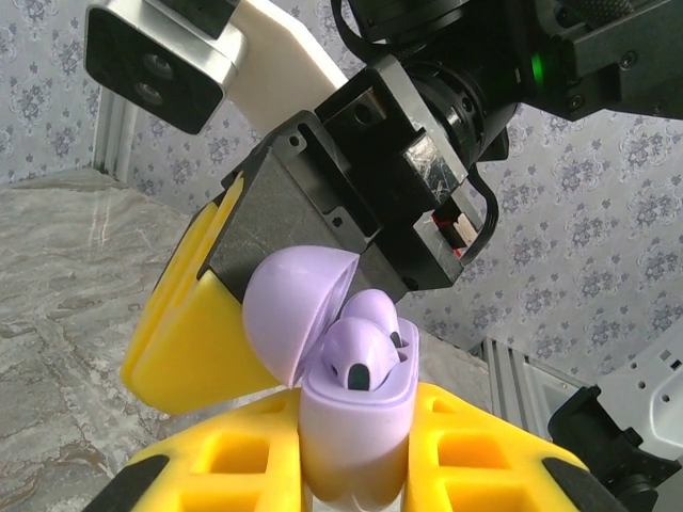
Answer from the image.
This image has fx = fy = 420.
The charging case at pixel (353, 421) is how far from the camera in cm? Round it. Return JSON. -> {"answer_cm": 6}
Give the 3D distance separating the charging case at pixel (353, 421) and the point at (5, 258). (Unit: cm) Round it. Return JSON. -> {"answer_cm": 53}
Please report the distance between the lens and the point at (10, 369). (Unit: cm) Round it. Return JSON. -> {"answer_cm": 34}
